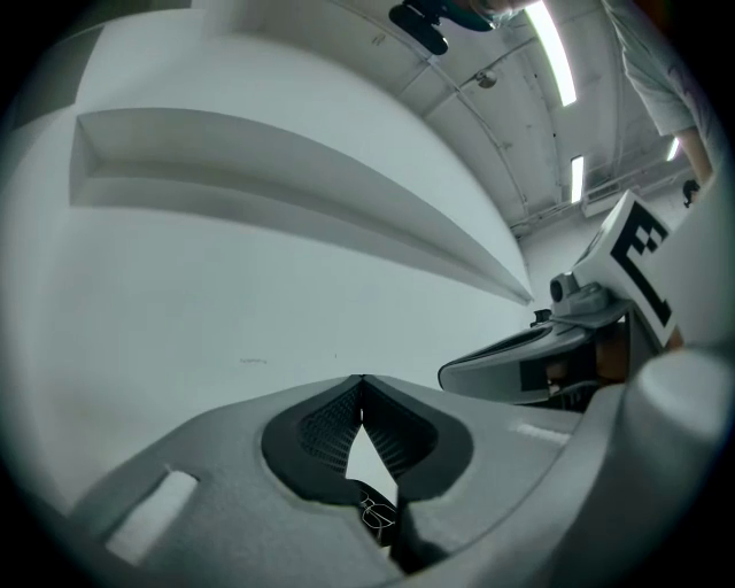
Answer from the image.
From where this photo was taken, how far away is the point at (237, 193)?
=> 32.9 centimetres
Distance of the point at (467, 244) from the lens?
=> 76.0 centimetres
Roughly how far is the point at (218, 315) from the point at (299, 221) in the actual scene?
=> 28.9 centimetres
